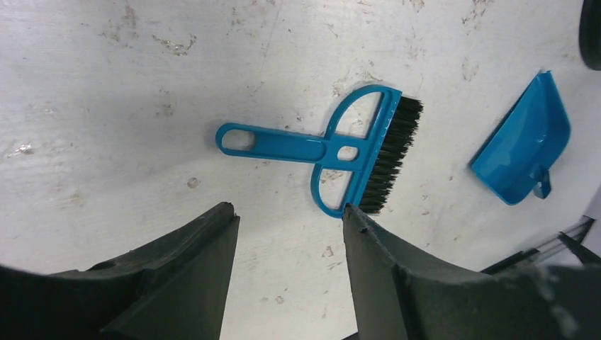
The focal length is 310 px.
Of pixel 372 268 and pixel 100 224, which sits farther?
pixel 100 224

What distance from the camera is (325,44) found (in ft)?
0.609

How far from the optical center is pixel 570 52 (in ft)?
1.056

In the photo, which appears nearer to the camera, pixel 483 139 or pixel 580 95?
pixel 483 139

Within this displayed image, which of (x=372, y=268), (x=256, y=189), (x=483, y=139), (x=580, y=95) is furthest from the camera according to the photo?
(x=580, y=95)

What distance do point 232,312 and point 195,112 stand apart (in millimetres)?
168

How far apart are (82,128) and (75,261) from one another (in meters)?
0.078

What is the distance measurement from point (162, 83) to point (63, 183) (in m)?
0.070

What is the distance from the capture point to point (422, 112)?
0.254 m

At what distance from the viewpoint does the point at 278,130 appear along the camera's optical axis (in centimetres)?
19.6

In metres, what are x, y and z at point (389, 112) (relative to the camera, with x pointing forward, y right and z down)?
(0.229, 0.068, -0.045)

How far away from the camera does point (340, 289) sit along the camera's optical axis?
1.020 ft

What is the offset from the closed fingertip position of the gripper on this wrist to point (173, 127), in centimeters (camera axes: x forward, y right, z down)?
(1.6, -6.2, -4.2)

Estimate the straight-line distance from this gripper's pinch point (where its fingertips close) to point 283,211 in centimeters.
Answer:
8.0

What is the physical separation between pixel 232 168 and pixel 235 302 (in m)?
0.120

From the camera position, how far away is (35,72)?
128 millimetres

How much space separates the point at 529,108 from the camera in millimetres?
328

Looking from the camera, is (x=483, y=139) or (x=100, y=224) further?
(x=483, y=139)

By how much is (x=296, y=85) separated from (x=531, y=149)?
34.1cm

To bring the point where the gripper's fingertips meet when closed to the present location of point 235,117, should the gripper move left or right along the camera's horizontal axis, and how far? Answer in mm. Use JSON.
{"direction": "left", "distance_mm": 32}

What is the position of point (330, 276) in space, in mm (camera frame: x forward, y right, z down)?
(293, 30, 98)

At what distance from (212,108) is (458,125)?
22.8 centimetres

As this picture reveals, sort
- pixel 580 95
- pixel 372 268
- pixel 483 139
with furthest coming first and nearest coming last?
pixel 580 95 → pixel 483 139 → pixel 372 268

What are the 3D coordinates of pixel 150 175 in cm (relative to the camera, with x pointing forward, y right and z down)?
(17.0, -8.3, 0.1)

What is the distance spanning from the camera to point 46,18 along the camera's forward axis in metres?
0.123

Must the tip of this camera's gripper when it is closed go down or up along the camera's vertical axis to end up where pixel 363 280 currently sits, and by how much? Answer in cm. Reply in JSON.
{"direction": "down", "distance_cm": 1.7}

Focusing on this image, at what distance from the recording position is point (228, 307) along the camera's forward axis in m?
0.245
